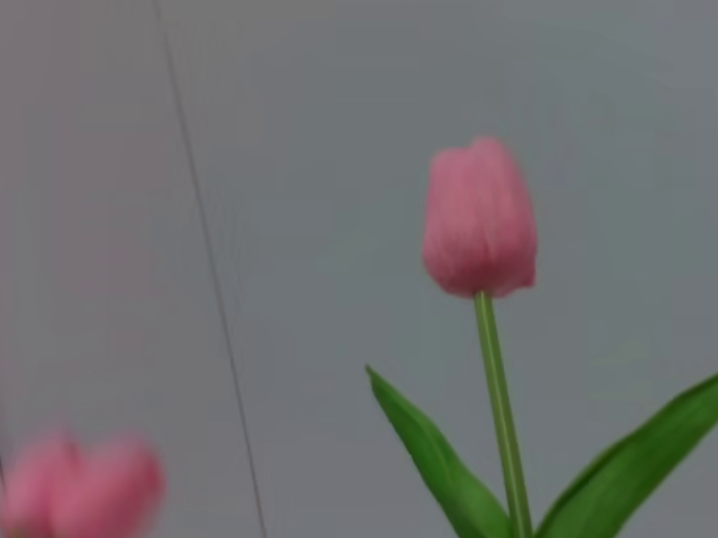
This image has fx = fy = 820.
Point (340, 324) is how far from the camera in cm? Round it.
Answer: 63 centimetres
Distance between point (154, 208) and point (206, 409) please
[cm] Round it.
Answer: 18 centimetres
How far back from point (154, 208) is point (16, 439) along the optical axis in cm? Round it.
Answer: 12 centimetres
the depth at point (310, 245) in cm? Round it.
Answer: 62 centimetres
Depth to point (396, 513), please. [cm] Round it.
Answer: 64 centimetres
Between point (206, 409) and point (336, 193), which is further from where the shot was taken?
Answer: Point (206, 409)
